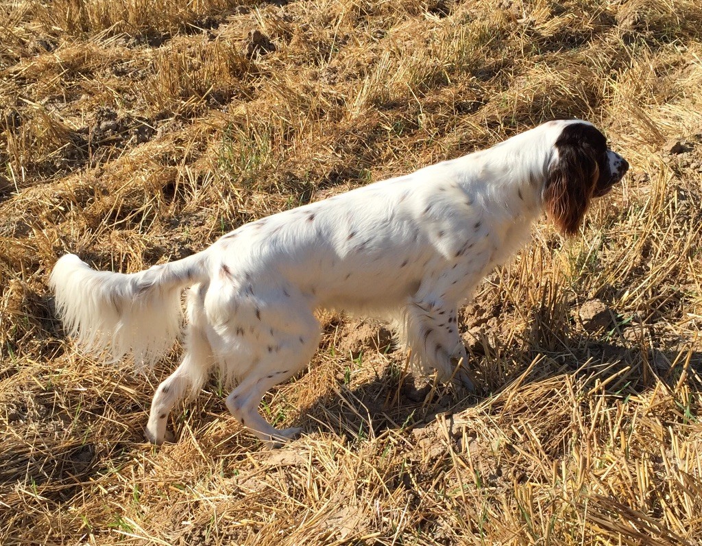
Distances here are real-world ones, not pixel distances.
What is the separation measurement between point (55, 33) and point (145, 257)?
3.45 metres

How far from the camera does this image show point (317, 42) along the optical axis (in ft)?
22.8

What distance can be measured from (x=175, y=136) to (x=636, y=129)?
3.61 m

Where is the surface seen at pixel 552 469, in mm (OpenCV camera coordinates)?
(849, 829, 3078)

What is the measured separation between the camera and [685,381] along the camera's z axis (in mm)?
3402

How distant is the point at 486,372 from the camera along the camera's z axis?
378 centimetres

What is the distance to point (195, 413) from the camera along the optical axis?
4172 mm

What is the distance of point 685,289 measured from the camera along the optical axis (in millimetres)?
4223

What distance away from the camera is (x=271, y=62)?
6.75m

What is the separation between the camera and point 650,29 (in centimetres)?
673

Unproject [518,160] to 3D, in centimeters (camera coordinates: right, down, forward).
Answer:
(88, -59, 381)

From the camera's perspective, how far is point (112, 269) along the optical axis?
16.4 feet

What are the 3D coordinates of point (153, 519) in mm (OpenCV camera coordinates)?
(-939, 1170, 3461)

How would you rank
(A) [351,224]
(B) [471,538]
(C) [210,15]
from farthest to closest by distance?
(C) [210,15] → (A) [351,224] → (B) [471,538]

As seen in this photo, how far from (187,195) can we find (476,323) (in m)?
2.42

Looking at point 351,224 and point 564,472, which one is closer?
point 564,472

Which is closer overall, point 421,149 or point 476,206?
point 476,206

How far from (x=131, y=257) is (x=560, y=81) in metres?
3.75

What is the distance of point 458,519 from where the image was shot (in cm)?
291

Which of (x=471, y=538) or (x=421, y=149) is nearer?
(x=471, y=538)

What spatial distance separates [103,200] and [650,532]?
4.26 m

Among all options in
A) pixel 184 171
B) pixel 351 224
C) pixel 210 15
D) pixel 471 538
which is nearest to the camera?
pixel 471 538

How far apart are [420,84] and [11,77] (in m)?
3.66
